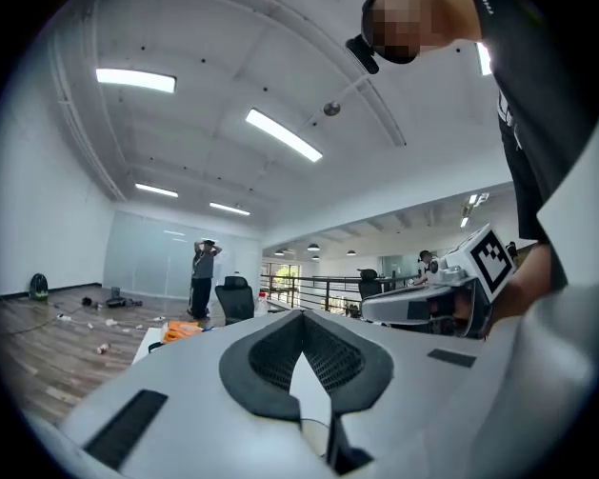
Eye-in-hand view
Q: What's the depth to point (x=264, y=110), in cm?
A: 209.1 centimetres
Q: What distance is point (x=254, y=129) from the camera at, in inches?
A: 100.2 inches
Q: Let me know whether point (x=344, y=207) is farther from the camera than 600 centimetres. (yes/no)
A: no
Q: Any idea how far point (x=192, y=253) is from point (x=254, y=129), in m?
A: 4.299 metres
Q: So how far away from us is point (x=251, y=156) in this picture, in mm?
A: 3316 millimetres
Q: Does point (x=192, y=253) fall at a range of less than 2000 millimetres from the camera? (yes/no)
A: no
